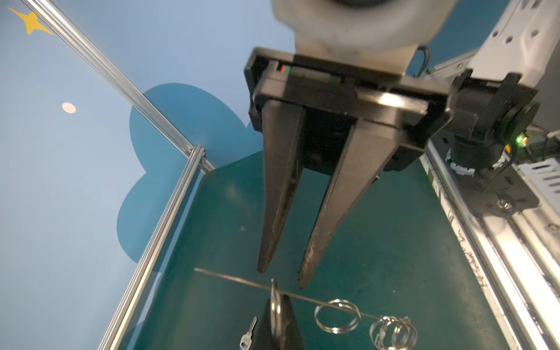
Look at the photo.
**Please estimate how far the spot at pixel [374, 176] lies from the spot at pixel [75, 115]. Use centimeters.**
70.3 cm

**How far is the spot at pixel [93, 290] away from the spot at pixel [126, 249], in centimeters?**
10.4 cm

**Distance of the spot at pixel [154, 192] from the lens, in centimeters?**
63.3 cm

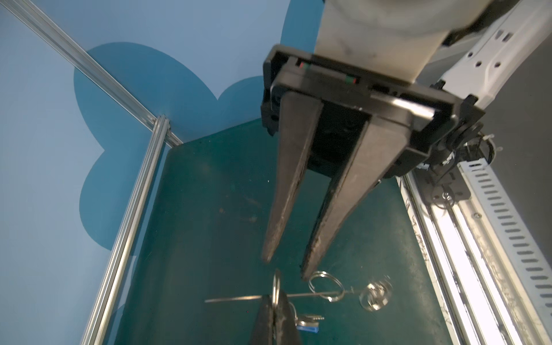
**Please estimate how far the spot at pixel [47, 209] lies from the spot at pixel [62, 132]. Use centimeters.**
17.5 cm

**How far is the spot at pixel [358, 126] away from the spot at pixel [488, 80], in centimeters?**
31.0 cm

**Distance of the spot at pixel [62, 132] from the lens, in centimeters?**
46.0 cm

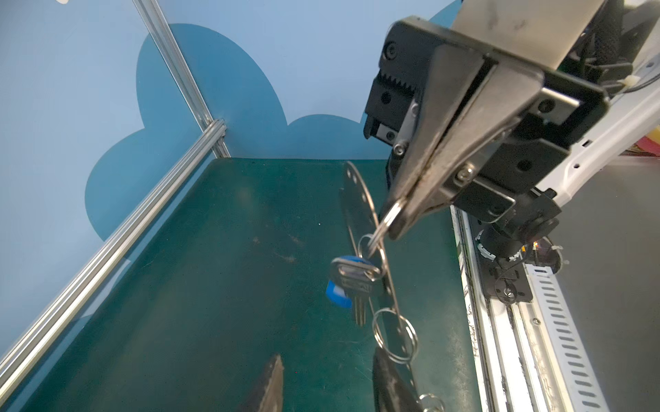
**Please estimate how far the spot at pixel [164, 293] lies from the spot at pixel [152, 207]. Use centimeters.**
20.2 cm

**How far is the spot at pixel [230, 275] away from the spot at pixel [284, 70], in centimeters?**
48.1 cm

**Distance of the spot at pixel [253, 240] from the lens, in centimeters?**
53.7 cm

